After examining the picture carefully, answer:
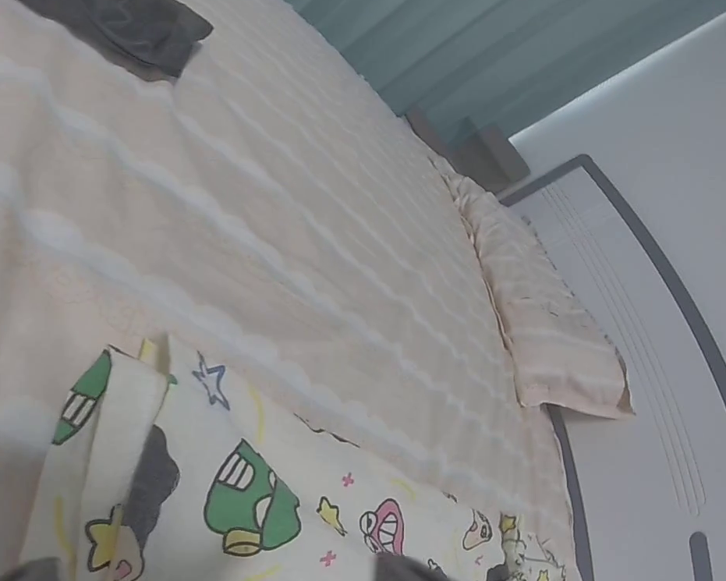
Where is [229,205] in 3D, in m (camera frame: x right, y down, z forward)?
(-0.080, -0.055, 0.243)

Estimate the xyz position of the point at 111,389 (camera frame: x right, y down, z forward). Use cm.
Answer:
(-8.2, 3.2, 11.4)

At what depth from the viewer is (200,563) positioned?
0.111 meters

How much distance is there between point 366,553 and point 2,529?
17.4cm

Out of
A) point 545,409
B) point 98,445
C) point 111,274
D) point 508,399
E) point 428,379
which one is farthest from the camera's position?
point 545,409

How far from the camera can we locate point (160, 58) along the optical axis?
9.30 inches

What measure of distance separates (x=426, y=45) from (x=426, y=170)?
687mm

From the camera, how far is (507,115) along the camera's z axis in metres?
1.710

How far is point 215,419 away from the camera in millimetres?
145

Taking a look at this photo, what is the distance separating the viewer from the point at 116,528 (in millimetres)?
94

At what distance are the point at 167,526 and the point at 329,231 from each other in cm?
27.5

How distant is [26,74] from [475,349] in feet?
1.883

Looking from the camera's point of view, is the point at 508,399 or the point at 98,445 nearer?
the point at 98,445

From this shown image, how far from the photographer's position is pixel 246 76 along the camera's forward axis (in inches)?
15.64

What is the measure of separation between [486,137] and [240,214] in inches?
65.88

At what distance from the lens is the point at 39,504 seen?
3.20 inches

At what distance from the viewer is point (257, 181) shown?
290 millimetres

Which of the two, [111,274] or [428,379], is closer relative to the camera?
[111,274]

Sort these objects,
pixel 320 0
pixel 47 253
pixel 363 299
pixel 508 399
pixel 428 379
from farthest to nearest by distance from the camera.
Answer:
pixel 320 0 > pixel 508 399 > pixel 428 379 > pixel 363 299 > pixel 47 253

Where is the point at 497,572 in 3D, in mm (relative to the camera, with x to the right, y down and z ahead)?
(135, 233, 312)

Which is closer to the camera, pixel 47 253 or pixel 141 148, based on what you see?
pixel 47 253

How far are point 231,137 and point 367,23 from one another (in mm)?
1294

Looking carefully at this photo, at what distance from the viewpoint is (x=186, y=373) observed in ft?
0.470
